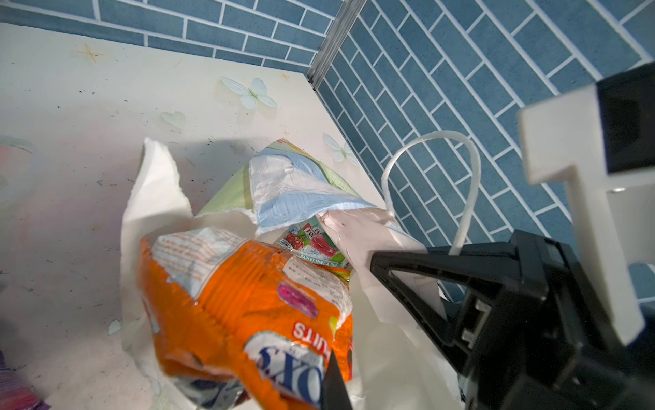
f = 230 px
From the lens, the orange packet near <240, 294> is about eight centimetres away.
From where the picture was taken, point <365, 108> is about sixty-two centimetres away.
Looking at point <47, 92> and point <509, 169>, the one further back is point <509, 169>.
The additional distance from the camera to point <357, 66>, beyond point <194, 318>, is fifty-two centimetres.
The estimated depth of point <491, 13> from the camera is forty-one centimetres.
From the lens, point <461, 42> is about forty-five centimetres away.
